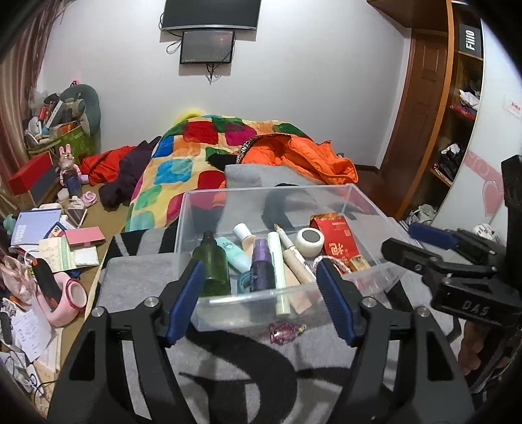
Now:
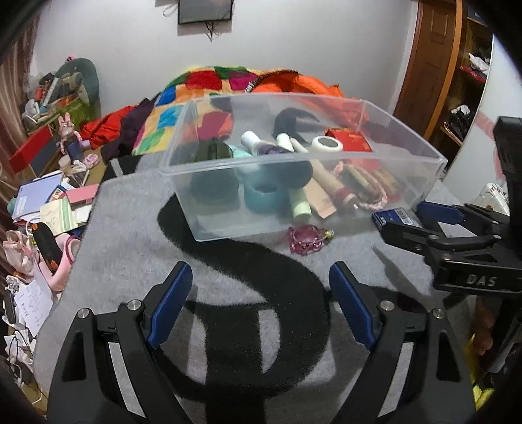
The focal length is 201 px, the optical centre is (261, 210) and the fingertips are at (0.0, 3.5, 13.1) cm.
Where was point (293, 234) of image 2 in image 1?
[273, 329]
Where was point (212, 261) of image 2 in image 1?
[210, 348]
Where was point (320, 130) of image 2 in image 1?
[308, 210]
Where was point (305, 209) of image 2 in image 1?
[286, 309]
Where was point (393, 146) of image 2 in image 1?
[372, 232]
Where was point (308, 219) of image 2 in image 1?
[287, 316]
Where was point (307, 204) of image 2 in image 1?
[287, 304]
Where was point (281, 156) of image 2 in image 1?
[266, 293]
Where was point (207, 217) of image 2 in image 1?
[206, 312]
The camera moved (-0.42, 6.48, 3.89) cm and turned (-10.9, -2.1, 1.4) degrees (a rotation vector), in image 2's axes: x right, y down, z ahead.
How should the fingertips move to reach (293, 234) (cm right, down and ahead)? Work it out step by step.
In image 1: (273, 329)
Lens distortion: too large to triangulate
Depth: about 15.5 cm
Right of the camera = (x - centre x) * depth / focal length = (293 - 261) * 15.5 / 201 = 2.5 cm
Down from the camera = (y - centre y) * depth / focal length = (234 - 210) * 15.5 / 201 = 1.9 cm
Offset = (right, down, depth) - fingertips = (2.5, 1.9, 15.5) - (0.0, 3.5, 13.1) = (2.5, -1.6, 2.4) cm
Is that point where the fingertips would close? no
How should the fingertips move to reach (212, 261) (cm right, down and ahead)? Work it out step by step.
In image 1: (210, 348)
Lens distortion: too large to triangulate
Depth: about 14.1 cm
Right of the camera: about -3.6 cm
Down from the camera: about 3.7 cm
Offset = (right, down, depth) - fingertips = (-3.6, 3.7, 14.1) - (0.0, 3.5, 13.1) = (-3.6, 0.2, 1.0) cm
Is that point where the fingertips would close? maybe
